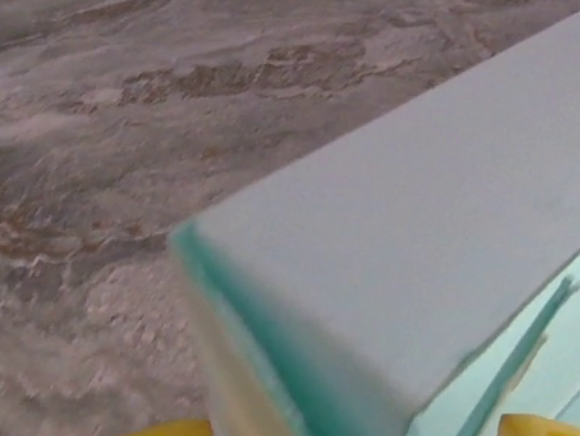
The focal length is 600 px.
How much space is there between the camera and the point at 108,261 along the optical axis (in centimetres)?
20.6

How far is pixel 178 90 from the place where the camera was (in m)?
0.278

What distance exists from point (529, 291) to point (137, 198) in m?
0.186

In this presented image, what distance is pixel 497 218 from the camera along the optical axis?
7.0 centimetres

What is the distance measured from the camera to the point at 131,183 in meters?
0.234

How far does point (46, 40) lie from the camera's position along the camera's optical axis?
0.311m

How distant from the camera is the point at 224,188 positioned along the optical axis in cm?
23.1

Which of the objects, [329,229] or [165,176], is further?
[165,176]

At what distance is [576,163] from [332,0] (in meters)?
0.291

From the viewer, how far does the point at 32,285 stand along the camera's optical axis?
199mm

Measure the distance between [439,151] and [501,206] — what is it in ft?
0.047

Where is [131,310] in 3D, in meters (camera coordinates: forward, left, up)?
(0.192, 0.049, -0.029)

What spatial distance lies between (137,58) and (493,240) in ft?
0.861

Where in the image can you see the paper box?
(458, 255)

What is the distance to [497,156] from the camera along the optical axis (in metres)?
0.080

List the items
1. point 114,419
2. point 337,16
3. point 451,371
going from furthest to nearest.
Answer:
point 337,16, point 114,419, point 451,371

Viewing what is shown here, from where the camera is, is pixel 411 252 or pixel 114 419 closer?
pixel 411 252

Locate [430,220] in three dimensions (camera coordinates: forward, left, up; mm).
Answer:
(72, -17, 0)
